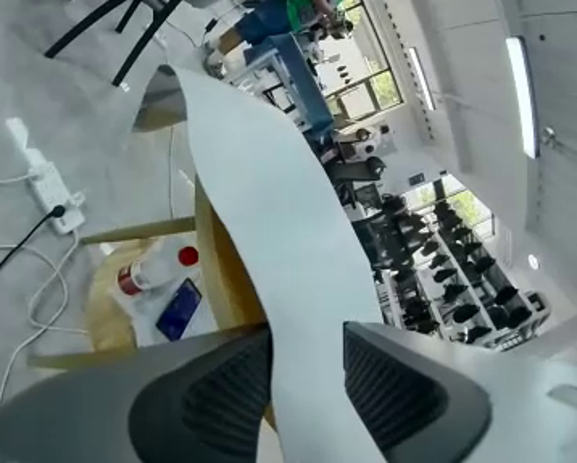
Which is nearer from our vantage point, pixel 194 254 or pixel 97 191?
pixel 194 254

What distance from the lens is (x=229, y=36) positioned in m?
1.655

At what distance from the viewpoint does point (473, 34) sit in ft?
6.282

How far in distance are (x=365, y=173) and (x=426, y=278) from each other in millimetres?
1387

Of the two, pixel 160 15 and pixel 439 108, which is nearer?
pixel 160 15

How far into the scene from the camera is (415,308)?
225.0cm

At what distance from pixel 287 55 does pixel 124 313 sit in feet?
6.409

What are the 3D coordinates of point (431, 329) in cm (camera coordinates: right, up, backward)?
(133.0, -96.6, -201.5)

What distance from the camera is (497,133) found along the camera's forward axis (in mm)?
2531

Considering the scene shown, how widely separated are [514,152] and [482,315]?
226.0cm

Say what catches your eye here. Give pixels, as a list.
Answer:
- power strip [47,187]
- cloth [263,221]

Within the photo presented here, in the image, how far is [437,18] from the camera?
2.380 meters

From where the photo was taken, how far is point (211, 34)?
2.000 m

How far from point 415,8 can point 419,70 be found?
3.571 ft

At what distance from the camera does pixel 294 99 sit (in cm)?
183.6

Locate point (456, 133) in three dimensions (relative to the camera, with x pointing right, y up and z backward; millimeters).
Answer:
(3043, 1758, -3564)

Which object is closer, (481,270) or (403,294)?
(481,270)

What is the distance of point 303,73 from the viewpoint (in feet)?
5.535
